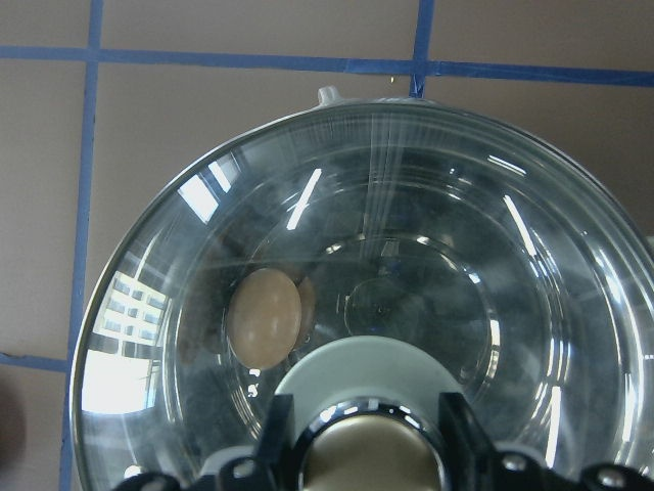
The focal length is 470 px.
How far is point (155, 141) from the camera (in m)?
0.350
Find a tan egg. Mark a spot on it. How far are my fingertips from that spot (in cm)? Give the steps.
Where the fingertips would meet: at (365, 420), depth ≈ 16.0 cm
Tan egg: at (264, 314), depth ≈ 26.1 cm
Forward = object depth − fingertip depth = 26.1 − 16.0 = 10.1 cm
Right of the fingertips ≈ -4.9 cm
Down from the fingertips ≈ -2.0 cm
Distance = √(forward² + right² + down²) = √(10.1² + (-4.9)² + (-2.0)²) = 11.4 cm
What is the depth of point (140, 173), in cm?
35.2
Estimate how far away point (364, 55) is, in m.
0.329
